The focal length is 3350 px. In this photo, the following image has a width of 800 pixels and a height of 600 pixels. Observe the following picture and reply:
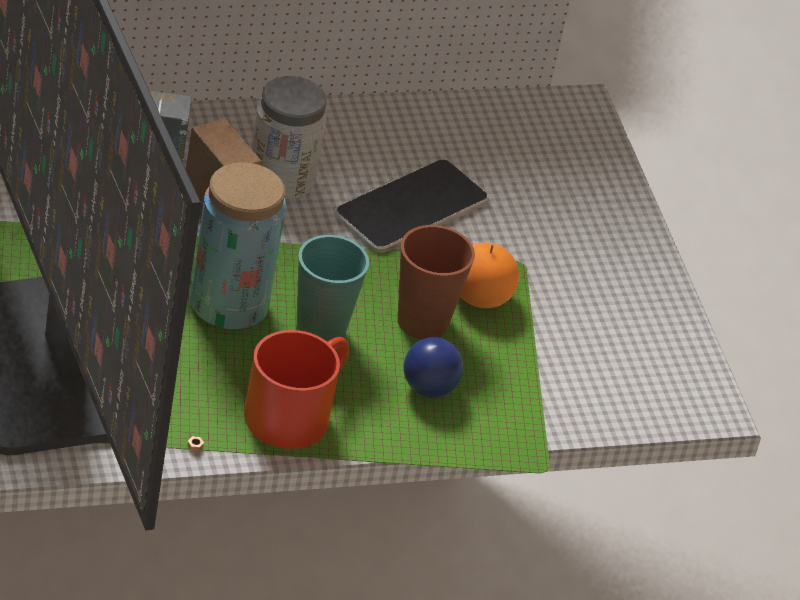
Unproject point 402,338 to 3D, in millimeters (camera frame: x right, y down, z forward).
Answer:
(2, 37, 3229)

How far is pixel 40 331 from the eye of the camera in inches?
123.87

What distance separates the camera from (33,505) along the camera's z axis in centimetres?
302.5

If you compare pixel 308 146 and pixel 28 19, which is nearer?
pixel 28 19

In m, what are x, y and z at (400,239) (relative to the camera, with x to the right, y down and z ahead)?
(0.001, -0.060, 3.323)

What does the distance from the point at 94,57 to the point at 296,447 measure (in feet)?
1.531

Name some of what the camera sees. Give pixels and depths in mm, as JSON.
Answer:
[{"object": "jar", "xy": [291, 132], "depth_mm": 3289}]

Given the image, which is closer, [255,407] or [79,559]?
[255,407]

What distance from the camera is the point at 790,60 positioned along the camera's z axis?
16.194 ft

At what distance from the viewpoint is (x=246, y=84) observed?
12.033 feet

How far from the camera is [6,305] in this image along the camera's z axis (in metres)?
3.166

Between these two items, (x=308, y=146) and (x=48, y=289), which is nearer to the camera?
(x=48, y=289)

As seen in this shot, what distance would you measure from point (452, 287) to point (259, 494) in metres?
0.997

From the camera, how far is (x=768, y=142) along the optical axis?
15.698 ft

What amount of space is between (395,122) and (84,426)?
581 millimetres

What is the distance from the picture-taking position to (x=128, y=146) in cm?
276.2

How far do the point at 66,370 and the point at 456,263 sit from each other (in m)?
0.396

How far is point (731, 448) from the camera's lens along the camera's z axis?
3.206m
